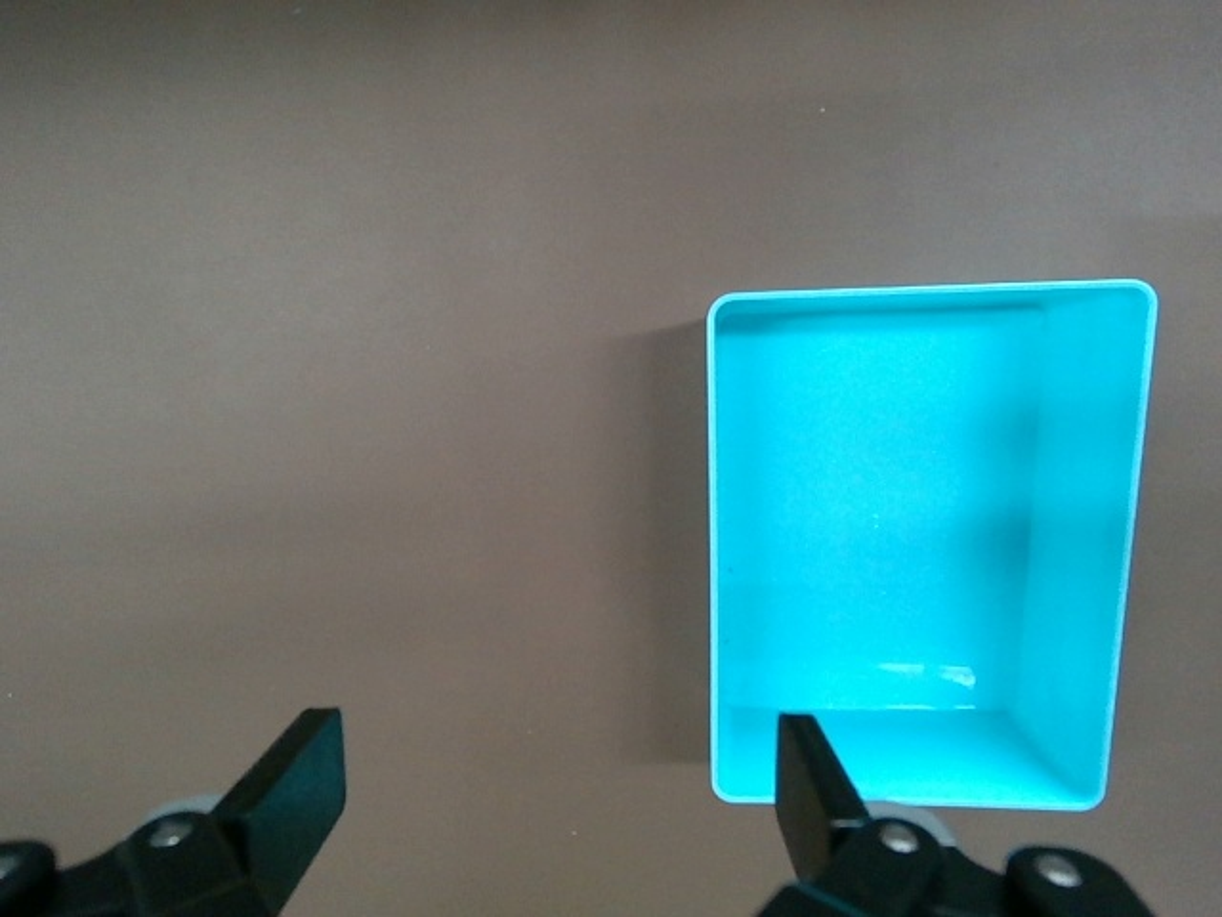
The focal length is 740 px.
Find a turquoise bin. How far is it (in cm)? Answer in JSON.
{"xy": [927, 447], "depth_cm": 51.4}
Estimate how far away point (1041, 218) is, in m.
0.483
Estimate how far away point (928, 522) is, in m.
0.523
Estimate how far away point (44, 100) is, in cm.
52.9
